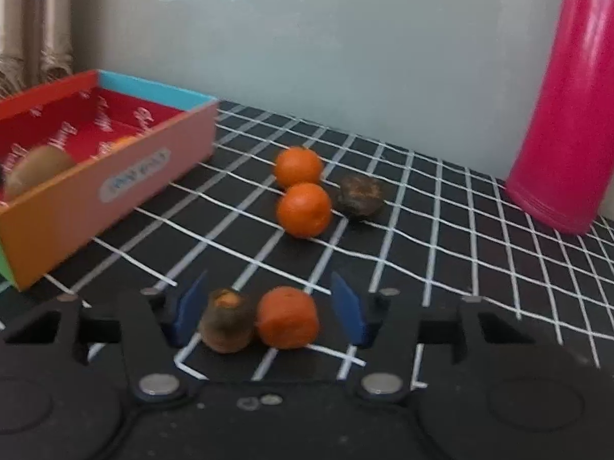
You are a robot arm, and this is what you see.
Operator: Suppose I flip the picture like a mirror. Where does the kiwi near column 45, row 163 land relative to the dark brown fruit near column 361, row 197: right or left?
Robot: right
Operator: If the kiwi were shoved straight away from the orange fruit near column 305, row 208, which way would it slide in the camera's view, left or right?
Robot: left
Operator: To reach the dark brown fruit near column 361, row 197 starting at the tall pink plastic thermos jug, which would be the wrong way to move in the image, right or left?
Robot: right
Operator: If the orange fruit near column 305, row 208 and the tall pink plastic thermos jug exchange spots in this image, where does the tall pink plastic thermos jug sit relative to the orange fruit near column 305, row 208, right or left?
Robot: left
